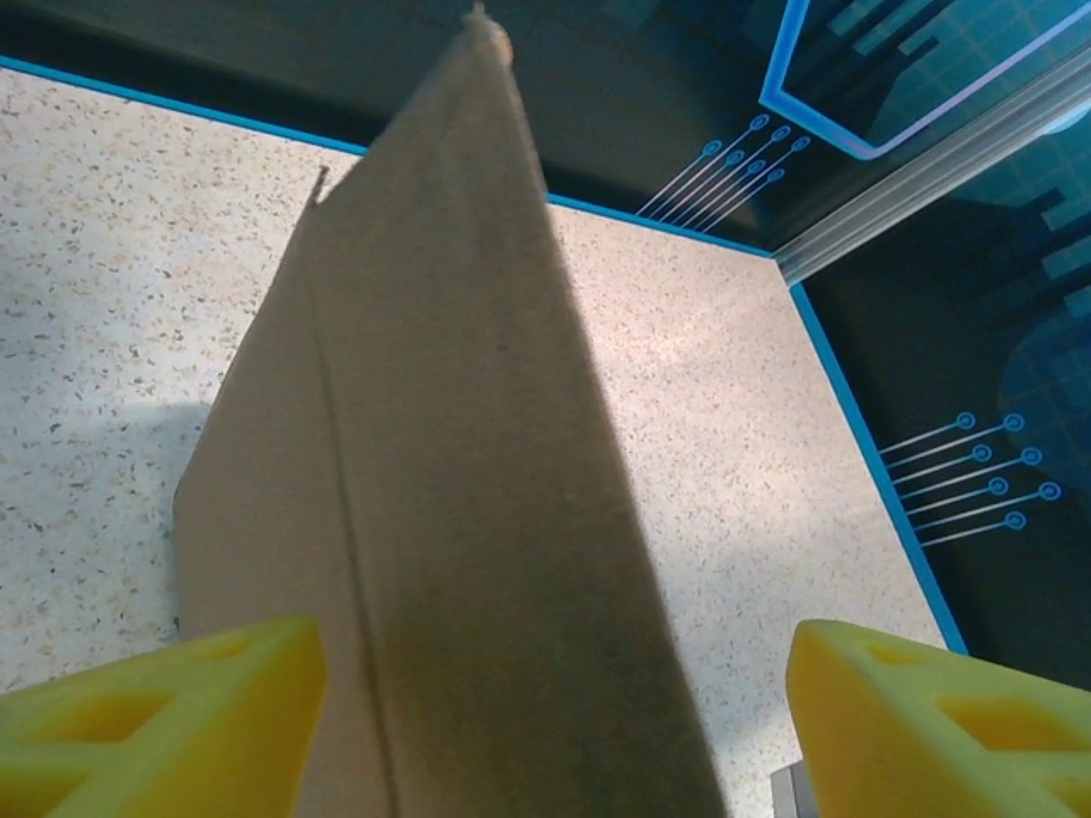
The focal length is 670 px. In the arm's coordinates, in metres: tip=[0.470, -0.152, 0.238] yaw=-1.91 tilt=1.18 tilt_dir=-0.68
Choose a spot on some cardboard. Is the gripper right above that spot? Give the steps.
Cardboard: at (403, 478)
Spot straight below the gripper: (174, 764)
Offset right in the image ~ -0.024 m (measured parallel to the ground, though from here the point appears right of the landing spot)
Offset up in the image ~ 0.021 m
Image right, in the arm's axes = (cos(yaw), sin(yaw)) = (cos(-1.91), sin(-1.91)) = (-0.333, -0.943)
Image up, in the arm's axes = (-sin(yaw), cos(yaw)) = (0.943, -0.333)
Move = offset right * image right + offset up * image up = -0.024 * (-0.333, -0.943) + 0.021 * (0.943, -0.333) = (0.028, 0.016) m
New position = tip + move = (0.470, -0.152) + (0.028, 0.016) = (0.498, -0.136) m
Distance to move = sqrt(0.028**2 + 0.016**2) = 0.032 m
Lined up (within 0.02 m)? 0.032 >= 0.02, so no
